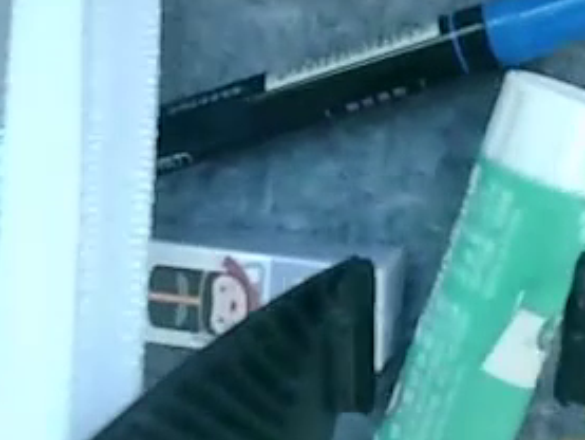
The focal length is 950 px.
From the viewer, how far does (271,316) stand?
0.118 metres

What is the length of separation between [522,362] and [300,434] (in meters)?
0.042

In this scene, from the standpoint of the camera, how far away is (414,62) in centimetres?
13.9

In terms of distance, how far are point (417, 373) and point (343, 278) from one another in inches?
0.99

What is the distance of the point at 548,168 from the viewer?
0.124 metres

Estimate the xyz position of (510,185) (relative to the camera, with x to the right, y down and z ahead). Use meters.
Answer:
(0.029, -0.004, 0.126)

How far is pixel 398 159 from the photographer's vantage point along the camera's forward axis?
15.1 centimetres

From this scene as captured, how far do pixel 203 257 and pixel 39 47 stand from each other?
0.039 m

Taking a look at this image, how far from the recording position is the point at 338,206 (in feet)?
0.514

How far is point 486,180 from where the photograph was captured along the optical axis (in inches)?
5.11

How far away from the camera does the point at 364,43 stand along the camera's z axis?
0.144 meters

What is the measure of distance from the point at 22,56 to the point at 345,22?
0.048 m

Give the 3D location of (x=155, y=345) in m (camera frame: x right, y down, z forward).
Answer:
(-0.022, 0.021, 0.169)

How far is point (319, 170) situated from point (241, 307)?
25mm

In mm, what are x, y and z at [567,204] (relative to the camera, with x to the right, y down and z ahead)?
(37, -2, 125)

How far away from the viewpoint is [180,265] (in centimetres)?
15.2

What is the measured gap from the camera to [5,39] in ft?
0.559
